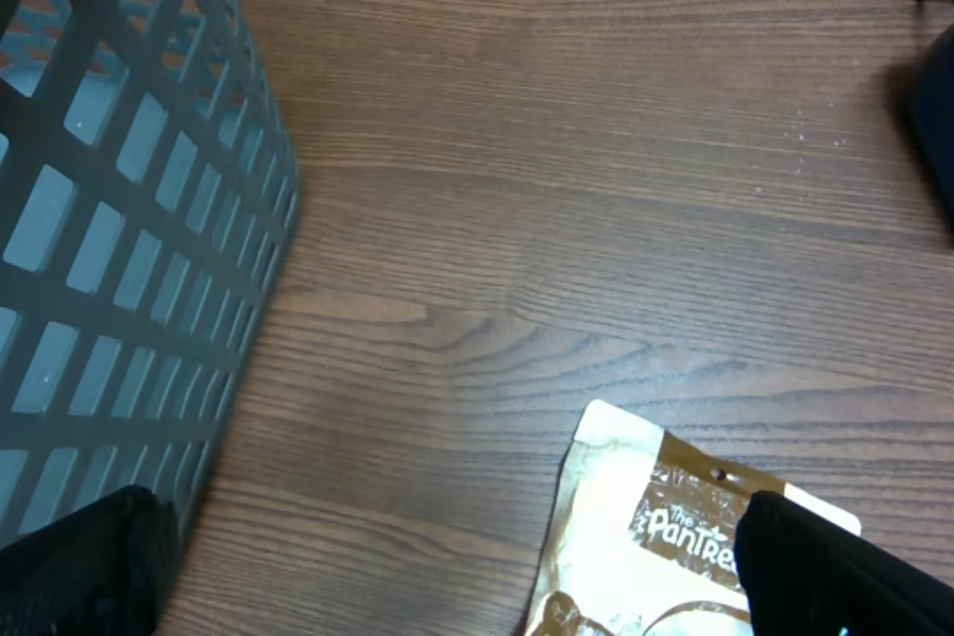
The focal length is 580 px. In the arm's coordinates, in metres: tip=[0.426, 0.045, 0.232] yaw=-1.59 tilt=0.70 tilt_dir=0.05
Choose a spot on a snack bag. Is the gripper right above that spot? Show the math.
Snack bag: pixel (636, 576)
Where the gripper would land: (463, 480)
Error right in the picture ≈ 0.092 m
Error up in the picture ≈ -0.049 m
Picture right, in the arm's axes = (cos(yaw), sin(yaw)) = (cos(-1.59), sin(-1.59)) = (-0.019, -1.000)
Picture up, in the arm's axes = (-sin(yaw), cos(yaw)) = (1.000, -0.019)
Move = error right · picture right + error up · picture up = 0.092 · (-0.019, -1.000) + (-0.049) · (1.000, -0.019) = (-0.051, -0.091) m
Target = tip + move = (0.426, 0.045) + (-0.051, -0.091) = (0.375, -0.046) m
Distance to move = √((-0.051)² + (-0.091)²) = 0.104 m
Lined up (within 0.02 m)? 0.104 ≥ 0.02, so no
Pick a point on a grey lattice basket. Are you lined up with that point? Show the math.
Grey lattice basket: pixel (87, 174)
Where the gripper would land: (463, 480)
Error right in the picture ≈ -0.104 m
Error up in the picture ≈ 0.089 m
Picture right, in the arm's axes = (cos(yaw), sin(yaw)) = (cos(-1.59), sin(-1.59)) = (-0.019, -1.000)
Picture up, in the arm's axes = (-sin(yaw), cos(yaw)) = (1.000, -0.019)
Move = error right · picture right + error up · picture up = -0.104 · (-0.019, -1.000) + 0.089 · (1.000, -0.019) = (0.091, 0.102) m
Target = tip + move = (0.426, 0.045) + (0.091, 0.102) = (0.517, 0.147) m
Distance to move = √(0.091² + 0.102²) = 0.137 m
Lined up (within 0.02 m)? 0.137 ≥ 0.02, so no
